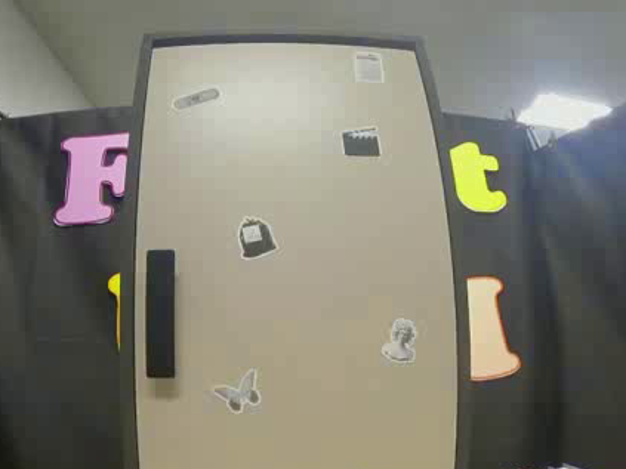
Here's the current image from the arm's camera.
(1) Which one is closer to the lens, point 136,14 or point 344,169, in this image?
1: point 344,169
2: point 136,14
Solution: 1
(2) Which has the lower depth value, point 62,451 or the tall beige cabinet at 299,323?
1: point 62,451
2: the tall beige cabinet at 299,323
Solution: 2
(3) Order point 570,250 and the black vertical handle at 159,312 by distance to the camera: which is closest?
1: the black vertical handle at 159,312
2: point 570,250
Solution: 1
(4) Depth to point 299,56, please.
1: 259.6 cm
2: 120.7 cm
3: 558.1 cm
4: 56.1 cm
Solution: 4
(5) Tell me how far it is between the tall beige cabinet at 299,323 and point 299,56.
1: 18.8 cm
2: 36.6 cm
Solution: 2
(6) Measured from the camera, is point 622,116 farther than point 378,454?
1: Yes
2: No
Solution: 1
